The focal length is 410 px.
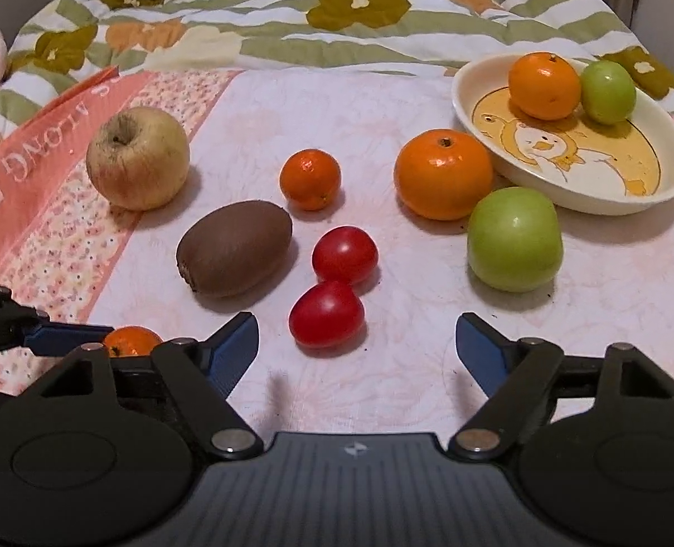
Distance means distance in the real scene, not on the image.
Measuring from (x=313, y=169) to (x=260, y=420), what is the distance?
0.462 feet

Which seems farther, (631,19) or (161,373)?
(631,19)

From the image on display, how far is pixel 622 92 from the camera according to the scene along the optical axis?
25.0 cm

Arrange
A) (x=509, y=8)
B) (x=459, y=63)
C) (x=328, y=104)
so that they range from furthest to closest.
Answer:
(x=509, y=8), (x=459, y=63), (x=328, y=104)

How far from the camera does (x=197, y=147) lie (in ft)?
1.02

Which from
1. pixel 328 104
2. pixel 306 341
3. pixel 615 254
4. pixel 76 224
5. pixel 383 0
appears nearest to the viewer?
pixel 306 341

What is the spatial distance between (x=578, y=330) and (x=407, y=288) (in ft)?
0.32

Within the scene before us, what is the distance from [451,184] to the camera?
0.22m

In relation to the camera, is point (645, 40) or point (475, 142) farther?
point (645, 40)

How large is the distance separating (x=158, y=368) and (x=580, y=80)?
13.36 inches

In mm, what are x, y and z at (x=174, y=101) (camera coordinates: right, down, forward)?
(-162, -164, 362)

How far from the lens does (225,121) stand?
1.074 ft

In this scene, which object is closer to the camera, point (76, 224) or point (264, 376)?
point (264, 376)

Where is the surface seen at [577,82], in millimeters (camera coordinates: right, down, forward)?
(188, -144, 260)

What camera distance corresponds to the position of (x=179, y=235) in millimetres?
254

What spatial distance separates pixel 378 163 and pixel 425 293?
109 mm

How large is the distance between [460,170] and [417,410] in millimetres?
128

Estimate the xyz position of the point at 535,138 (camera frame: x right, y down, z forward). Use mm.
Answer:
(151, -99, 278)

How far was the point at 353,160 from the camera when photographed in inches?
11.16

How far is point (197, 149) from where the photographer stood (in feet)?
1.01

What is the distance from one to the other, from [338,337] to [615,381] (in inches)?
5.31

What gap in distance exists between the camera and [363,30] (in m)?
0.79

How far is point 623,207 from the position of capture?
0.669ft
